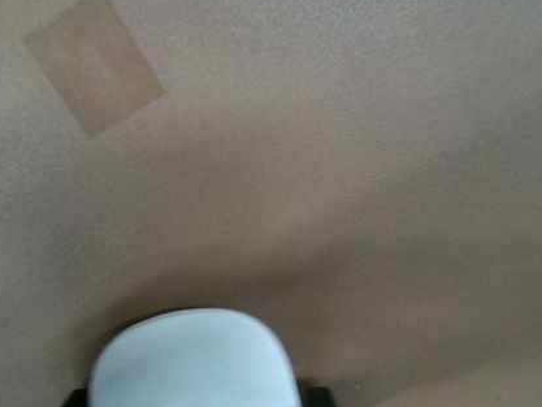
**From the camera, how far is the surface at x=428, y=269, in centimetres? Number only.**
15.3

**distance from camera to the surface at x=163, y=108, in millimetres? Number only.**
131

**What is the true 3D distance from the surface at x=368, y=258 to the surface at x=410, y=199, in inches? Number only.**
0.8

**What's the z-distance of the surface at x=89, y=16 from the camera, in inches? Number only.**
4.9

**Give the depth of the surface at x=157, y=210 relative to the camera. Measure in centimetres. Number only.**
13.7

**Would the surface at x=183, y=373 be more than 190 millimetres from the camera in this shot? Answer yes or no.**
No

